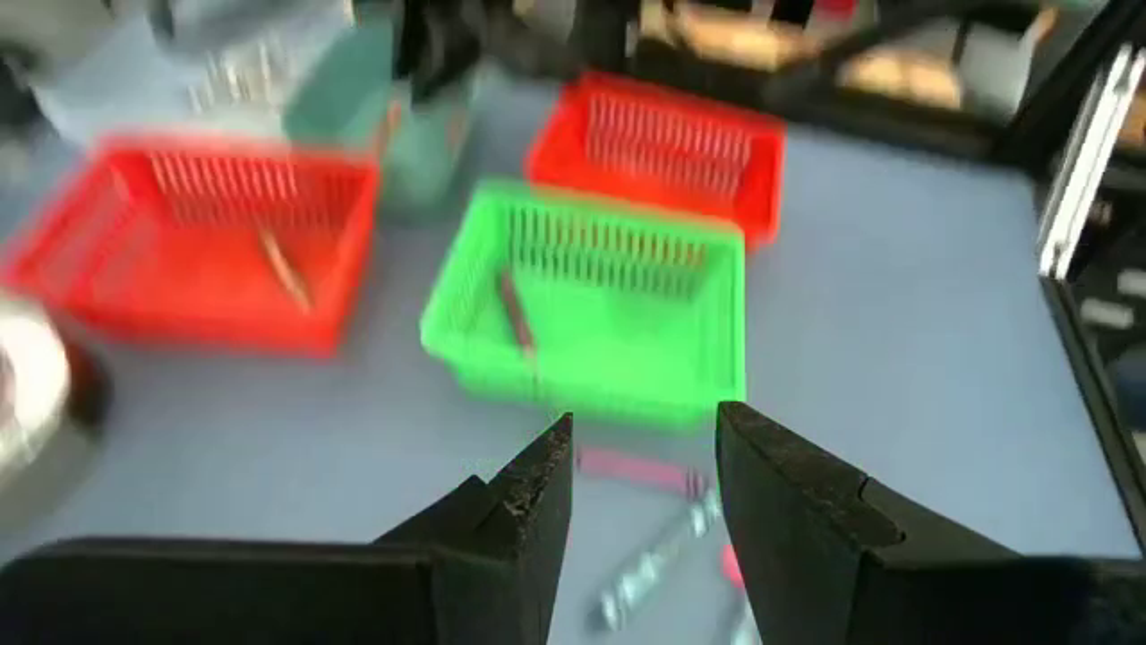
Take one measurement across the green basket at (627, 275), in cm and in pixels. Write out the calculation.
Real size: about 15.3 cm
Edges: (438, 278), (744, 337)
Size in pixels = sqrt((744 - 438)^2 + (337 - 278)^2) = 312 px
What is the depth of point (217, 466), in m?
0.277
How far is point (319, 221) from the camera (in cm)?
35.6
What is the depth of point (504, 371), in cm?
27.1
